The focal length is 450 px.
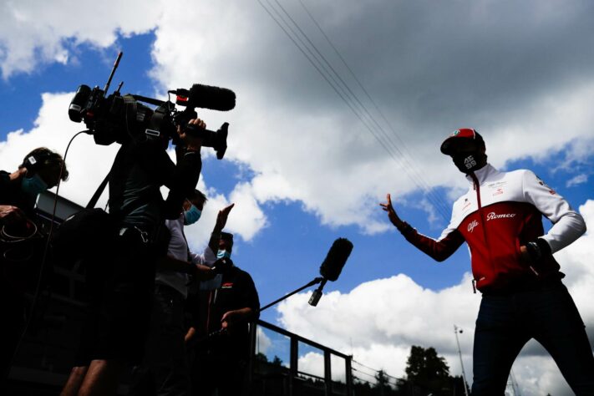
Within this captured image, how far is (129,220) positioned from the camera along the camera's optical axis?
2.06 meters

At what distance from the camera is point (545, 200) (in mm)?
2594

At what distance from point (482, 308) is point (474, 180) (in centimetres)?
89

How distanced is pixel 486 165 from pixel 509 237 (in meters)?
0.63

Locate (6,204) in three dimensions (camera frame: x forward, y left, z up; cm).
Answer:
(288, 187, -4)

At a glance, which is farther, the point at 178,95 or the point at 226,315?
the point at 226,315

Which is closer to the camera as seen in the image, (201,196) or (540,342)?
(540,342)

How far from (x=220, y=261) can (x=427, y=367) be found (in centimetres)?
7170

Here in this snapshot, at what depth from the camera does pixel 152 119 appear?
232cm

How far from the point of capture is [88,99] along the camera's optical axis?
95.7 inches

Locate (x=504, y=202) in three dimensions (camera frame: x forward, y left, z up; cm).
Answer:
(269, -124, -3)

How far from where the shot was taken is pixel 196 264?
124 inches

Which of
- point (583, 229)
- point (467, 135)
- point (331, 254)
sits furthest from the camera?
point (331, 254)

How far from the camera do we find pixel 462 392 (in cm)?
371

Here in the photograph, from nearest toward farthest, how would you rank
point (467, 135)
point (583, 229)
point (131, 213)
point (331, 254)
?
point (131, 213)
point (583, 229)
point (467, 135)
point (331, 254)

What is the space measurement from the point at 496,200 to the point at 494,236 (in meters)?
0.24

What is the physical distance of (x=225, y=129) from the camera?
261cm

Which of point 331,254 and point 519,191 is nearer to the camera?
point 519,191

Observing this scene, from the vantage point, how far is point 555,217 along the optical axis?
255cm

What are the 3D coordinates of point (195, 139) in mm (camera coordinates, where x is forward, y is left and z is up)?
(2439, 549, 315)

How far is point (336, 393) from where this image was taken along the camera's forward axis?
340 inches

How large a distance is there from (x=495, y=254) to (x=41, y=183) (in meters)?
2.98

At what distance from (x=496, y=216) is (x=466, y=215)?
26 cm
